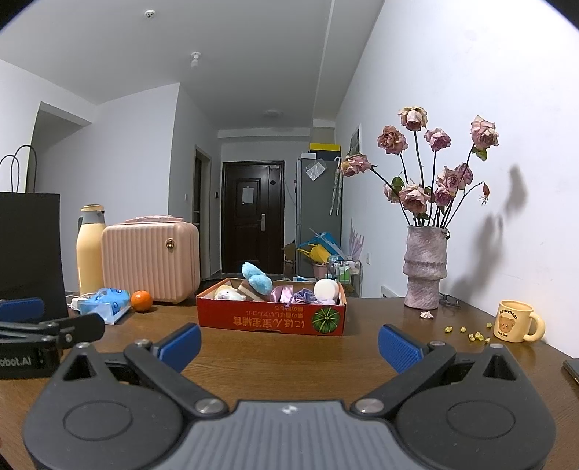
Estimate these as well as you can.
The segment joining the shallow red cardboard box @ (x=253, y=316) and the blue plush @ (x=257, y=280) has a length of 0.09 meters.
The shallow red cardboard box @ (x=253, y=316) has a depth from the camera of 0.56 meters.
The yellow mug @ (x=516, y=321) lies at roughly 0.42 meters from the camera.
Pixel (x=115, y=192) has a depth from the camera of 2.82 meters.
The camera is separated from the blue plush @ (x=257, y=280) by 0.61 meters.
Along the camera's viewing axis, the white plush @ (x=228, y=293) is 0.60 meters out.
Pixel (x=238, y=220) is at a depth of 5.14 meters.
